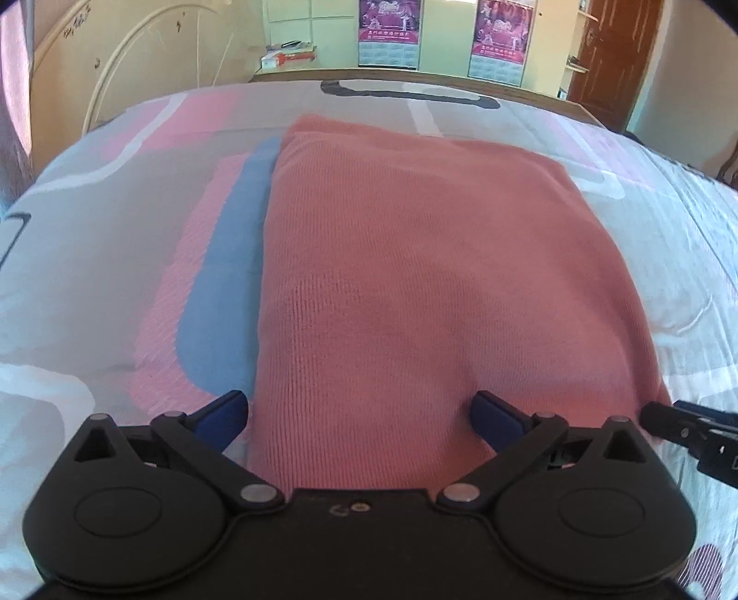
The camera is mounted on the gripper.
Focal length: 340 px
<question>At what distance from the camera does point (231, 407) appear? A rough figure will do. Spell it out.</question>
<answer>One hundred twenty millimetres</answer>
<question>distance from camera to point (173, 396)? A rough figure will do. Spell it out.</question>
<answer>One hundred fifty-four millimetres</answer>
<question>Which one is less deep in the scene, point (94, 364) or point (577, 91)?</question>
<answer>Point (94, 364)</answer>
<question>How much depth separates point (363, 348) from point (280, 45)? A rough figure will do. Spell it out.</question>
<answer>One thousand five hundred fifteen millimetres</answer>
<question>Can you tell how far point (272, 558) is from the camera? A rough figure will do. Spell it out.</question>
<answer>Forty-two millimetres</answer>
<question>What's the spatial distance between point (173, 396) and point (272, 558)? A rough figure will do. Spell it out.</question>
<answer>One hundred forty millimetres</answer>
